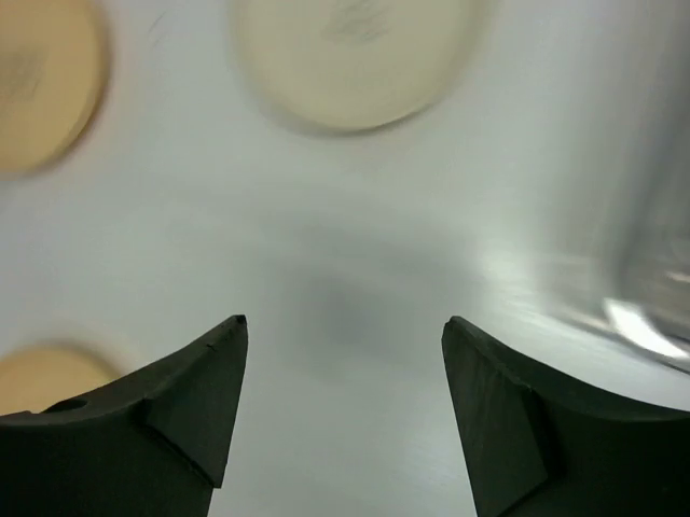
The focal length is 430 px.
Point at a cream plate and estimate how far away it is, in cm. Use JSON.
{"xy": [356, 55], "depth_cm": 33.0}
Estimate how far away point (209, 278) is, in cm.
35.3
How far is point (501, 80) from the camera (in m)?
0.31
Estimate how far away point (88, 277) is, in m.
0.38
